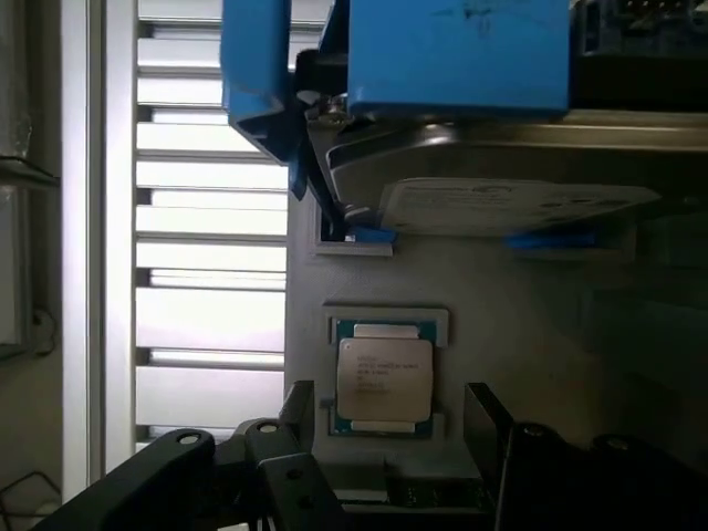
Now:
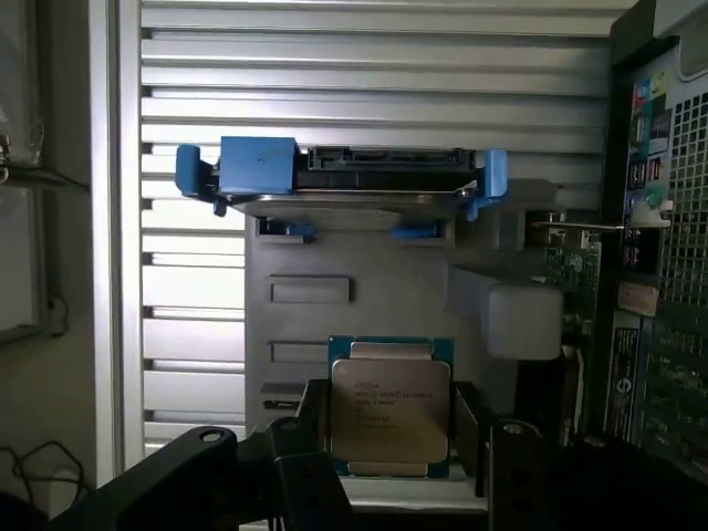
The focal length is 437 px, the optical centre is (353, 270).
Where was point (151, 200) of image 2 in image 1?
[149, 191]
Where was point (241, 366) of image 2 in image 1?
hidden
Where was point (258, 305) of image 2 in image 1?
[306, 348]
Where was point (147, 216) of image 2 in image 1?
[144, 214]
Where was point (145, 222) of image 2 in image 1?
[140, 224]
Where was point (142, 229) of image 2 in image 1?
[135, 233]
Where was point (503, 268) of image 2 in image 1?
[675, 294]
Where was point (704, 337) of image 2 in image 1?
out of view
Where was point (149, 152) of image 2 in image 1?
[148, 119]
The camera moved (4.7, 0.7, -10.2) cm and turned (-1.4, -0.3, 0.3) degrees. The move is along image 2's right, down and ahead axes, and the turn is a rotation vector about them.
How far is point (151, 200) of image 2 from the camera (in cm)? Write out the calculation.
Match in image 1: (149, 191)
Lens distortion: small
Without the rotation = (149, 191) rotated by (1.4, 0.3, -0.3) degrees = (150, 181)
Shift in y = 181 - 200 = -19 px
Pixels from centre = 181 - 270 = -89 px
Depth = (focal length × move down - pixels from centre × move ahead) / shift = (437 × 0.7 - (-89) × (-10.2)) / (-19) = (305.9 - 907.8) / (-19) = -601.9 / (-19) = 31.7 cm
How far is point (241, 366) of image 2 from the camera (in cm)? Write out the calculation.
Match in image 1: hidden, so can't triangulate
Depth by eye ≈ 32.0 cm
